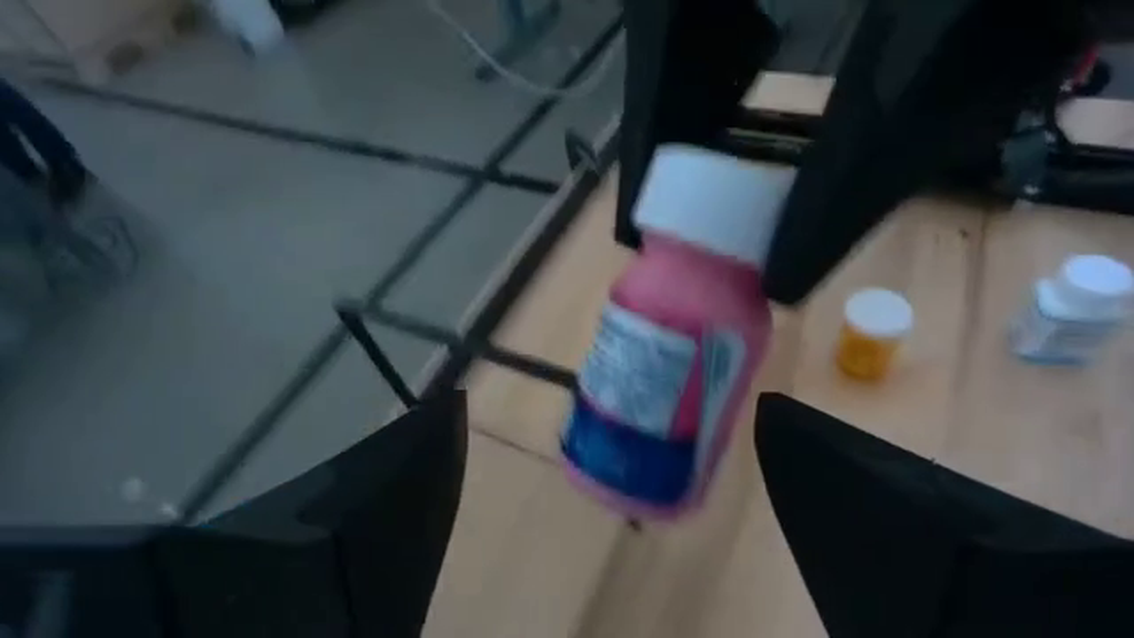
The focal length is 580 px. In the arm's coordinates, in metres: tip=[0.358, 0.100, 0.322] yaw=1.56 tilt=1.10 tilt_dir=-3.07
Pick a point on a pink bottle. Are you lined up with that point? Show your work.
Pink bottle: pixel (665, 364)
Going straight down, the gripper lands at: (630, 457)
Offset right in the picture ~ 0.010 m
Offset up in the picture ~ 0.011 m
Picture right, in the arm's axes = (cos(yaw), sin(yaw)) = (cos(1.56), sin(1.56)) = (0.011, 1.000)
Picture up, in the arm's axes = (-sin(yaw), cos(yaw)) = (-1.000, 0.011)
Move = offset right * picture right + offset up * picture up = 0.010 * (0.011, 1.000) + 0.011 * (-1.000, 0.011) = (-0.011, 0.010) m
New position = tip + move = (0.358, 0.100) + (-0.011, 0.010) = (0.347, 0.110) m
Distance to move = sqrt((-0.011)**2 + 0.010**2) = 0.015 m
Lined up (within 0.02 m)? 0.015 < 0.02, so yes
